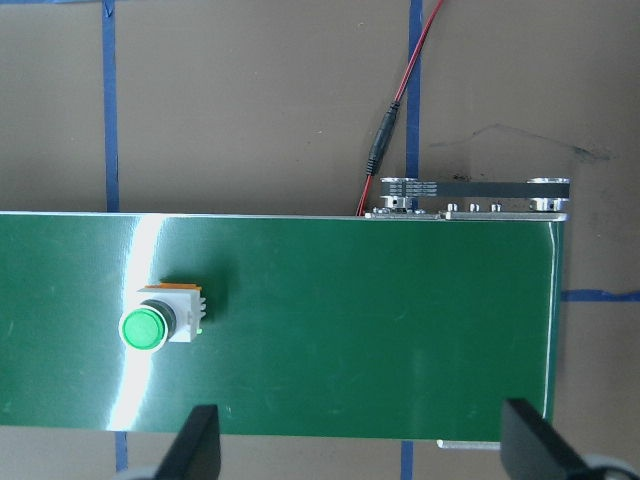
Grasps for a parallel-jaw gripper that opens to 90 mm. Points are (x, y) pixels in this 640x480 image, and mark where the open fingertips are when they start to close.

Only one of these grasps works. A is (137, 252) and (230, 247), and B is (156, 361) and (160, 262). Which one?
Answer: B

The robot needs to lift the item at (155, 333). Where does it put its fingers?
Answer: [[122, 310], [214, 312]]

